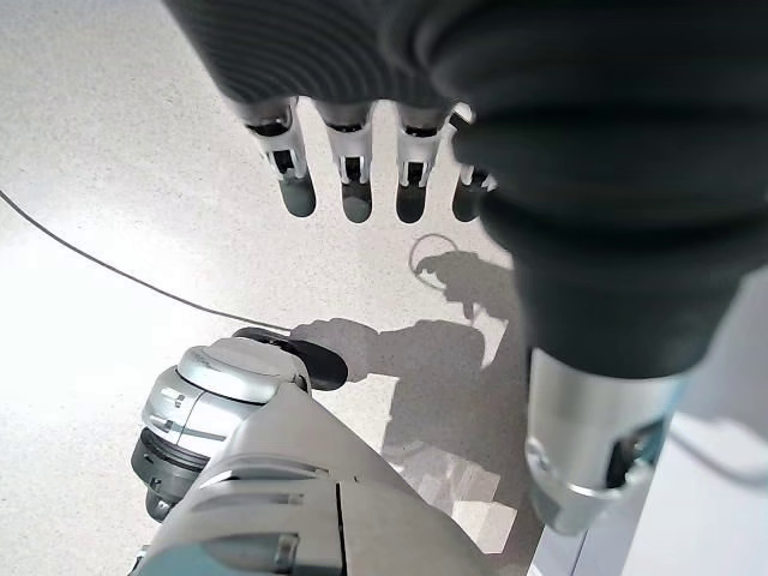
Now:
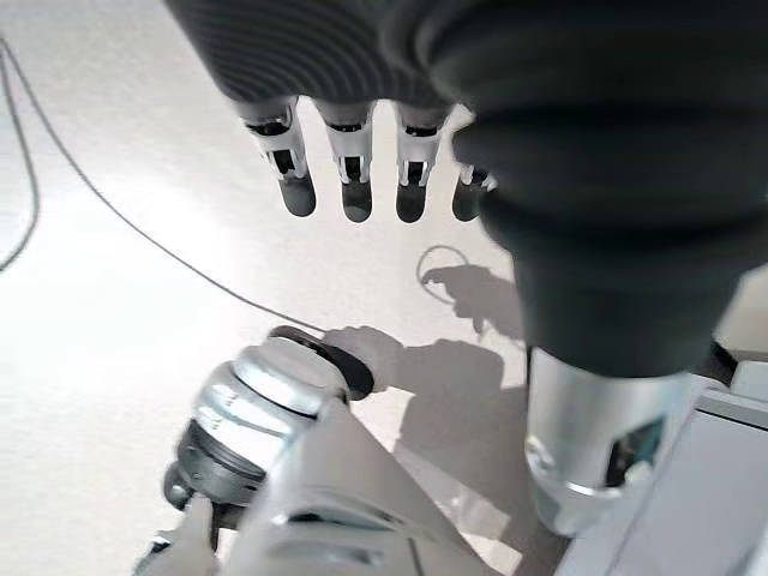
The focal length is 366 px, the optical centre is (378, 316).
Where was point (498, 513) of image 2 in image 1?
[489, 475]
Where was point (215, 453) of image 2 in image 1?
[171, 455]
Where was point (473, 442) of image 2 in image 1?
[454, 412]
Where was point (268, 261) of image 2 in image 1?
[219, 264]
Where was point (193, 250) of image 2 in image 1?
[140, 264]
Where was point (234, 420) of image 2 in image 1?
[185, 420]
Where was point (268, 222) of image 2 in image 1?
[213, 225]
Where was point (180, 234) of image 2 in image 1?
[123, 250]
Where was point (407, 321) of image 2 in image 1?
[372, 305]
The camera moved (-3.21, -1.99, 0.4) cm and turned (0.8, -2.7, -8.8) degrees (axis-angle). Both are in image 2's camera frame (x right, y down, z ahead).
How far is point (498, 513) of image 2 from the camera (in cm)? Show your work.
Same point in image 1: (489, 475)
Lens distortion: small
Corrected for the turn = (489, 475) rotated by (-0.8, 2.7, 8.8) degrees = (482, 500)
Disparity in x = 482 − 498 = -16 px
Pixels from centre = 482 − 378 = 104 px
Depth = (focal length × move right − pixels from centre × move ahead) / disparity = (366 × (-3.21) − 104 × 0.4) / (-16) = (-1174.86 − 41.6) / (-16) = -1216.46 / (-16) = 76.0 cm
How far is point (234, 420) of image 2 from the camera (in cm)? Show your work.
Same point in image 1: (185, 420)
Lens distortion: small
Corrected for the turn = (185, 420) rotated by (-0.8, 2.7, 8.8) degrees = (192, 394)
Disparity in x = 192 − 234 = -42 px
Pixels from centre = 192 − 378 = -186 px
Depth = (focal length × move right − pixels from centre × move ahead) / disparity = (366 × (-3.21) − (-186) × 0.4) / (-42) = (-1174.86 − (-74.4)) / (-42) = -1100.46 / (-42) = 26.2 cm
